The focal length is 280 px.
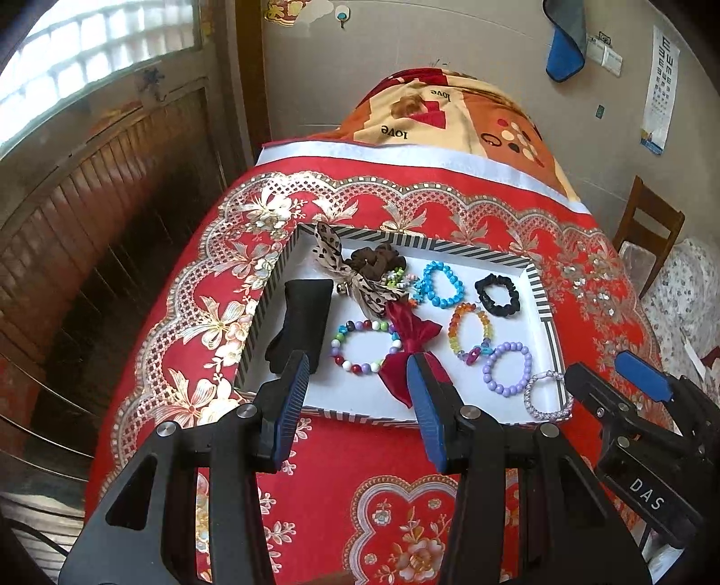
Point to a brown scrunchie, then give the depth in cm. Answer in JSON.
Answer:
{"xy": [375, 258], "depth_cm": 32.6}

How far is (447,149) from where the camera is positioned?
0.440 m

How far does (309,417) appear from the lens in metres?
0.238

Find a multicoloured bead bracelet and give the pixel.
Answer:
(365,343)

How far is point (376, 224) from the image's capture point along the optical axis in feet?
1.343

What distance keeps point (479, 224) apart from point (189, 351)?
17.89 inches

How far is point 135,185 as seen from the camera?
336mm

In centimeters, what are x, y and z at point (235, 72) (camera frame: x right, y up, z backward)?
(-30.2, 55.6, -47.8)

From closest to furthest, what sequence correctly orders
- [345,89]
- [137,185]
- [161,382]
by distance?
1. [161,382]
2. [137,185]
3. [345,89]

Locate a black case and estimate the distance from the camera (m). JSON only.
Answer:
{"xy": [302, 324], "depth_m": 0.260}

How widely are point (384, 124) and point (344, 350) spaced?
0.427 metres

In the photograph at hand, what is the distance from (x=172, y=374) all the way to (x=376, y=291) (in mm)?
248

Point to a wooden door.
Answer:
(89, 225)

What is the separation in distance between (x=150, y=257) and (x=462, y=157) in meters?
0.607

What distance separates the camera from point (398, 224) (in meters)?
0.410

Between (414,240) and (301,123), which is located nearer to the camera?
(414,240)

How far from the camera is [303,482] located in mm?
200

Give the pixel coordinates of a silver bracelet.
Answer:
(546, 396)

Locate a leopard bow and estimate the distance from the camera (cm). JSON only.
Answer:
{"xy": [333, 257], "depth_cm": 32.5}

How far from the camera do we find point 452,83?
52.6 cm

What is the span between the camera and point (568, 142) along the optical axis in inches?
22.78

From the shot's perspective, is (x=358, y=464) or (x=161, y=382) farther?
(x=161, y=382)

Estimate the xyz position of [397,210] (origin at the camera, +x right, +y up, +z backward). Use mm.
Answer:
(64, 130, -412)
